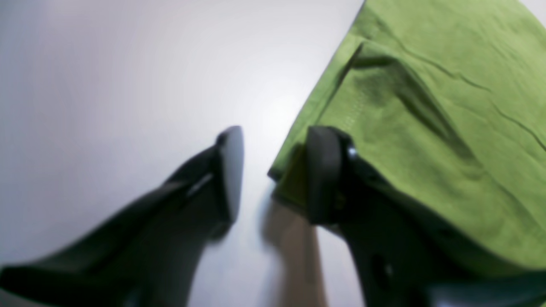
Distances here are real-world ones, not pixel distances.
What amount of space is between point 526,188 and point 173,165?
0.721 feet

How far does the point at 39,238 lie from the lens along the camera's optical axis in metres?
0.09

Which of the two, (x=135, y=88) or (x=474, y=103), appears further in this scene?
(x=474, y=103)

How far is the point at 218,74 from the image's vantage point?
0.423ft

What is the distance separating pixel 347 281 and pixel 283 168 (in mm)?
63

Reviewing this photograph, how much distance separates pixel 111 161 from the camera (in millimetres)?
106

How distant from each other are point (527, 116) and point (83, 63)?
29.3 centimetres

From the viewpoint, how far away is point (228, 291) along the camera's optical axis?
100 mm

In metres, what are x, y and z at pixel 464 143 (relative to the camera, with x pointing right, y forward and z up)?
(0.121, 0.149, 0.008)

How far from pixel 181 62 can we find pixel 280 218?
9.9cm

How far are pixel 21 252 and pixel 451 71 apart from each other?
0.863ft

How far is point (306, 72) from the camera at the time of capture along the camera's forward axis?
14.1 centimetres

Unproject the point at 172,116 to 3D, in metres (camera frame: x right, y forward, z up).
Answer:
(-0.053, 0.117, 0.020)

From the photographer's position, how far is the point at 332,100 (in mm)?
139

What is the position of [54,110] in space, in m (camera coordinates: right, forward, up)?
(-0.105, 0.108, 0.022)

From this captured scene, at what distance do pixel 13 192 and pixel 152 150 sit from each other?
5.7cm

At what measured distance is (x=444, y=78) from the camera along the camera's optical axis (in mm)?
165

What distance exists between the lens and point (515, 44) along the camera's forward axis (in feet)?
0.64

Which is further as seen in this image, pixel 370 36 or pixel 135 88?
pixel 370 36

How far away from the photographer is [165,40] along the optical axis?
0.422 feet

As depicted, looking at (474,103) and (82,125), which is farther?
(474,103)
